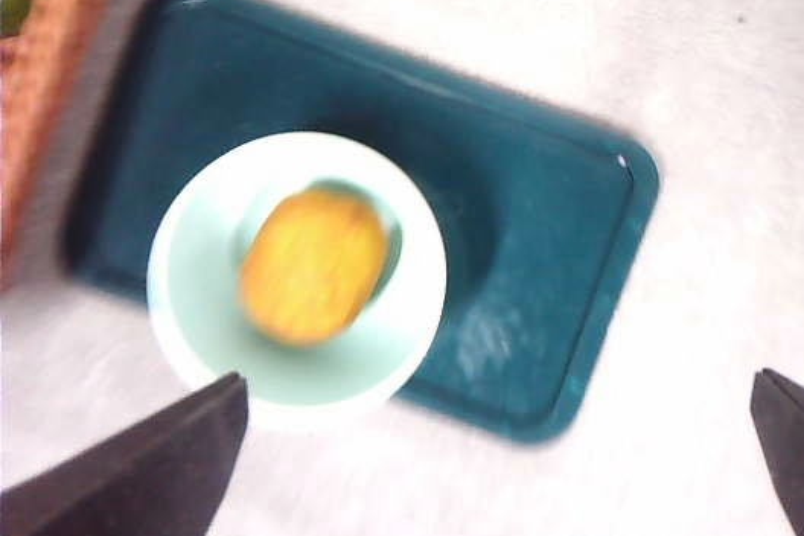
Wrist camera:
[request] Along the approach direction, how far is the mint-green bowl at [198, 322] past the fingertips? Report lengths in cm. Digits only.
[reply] 16
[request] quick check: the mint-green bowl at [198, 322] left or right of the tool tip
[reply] left
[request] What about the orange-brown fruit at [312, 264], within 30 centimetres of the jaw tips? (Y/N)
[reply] Y
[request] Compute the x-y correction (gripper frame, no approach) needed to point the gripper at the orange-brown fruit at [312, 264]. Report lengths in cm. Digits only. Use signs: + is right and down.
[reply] (-8, 5)
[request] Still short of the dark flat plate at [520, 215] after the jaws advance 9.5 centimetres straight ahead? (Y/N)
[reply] Y
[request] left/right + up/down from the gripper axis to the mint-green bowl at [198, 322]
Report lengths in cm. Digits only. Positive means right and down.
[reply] (-13, 7)
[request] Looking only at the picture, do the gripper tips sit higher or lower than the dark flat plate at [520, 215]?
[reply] lower
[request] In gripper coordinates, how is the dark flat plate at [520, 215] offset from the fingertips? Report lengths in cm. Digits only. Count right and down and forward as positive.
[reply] (1, 4, 21)
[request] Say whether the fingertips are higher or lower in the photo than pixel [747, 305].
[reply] lower
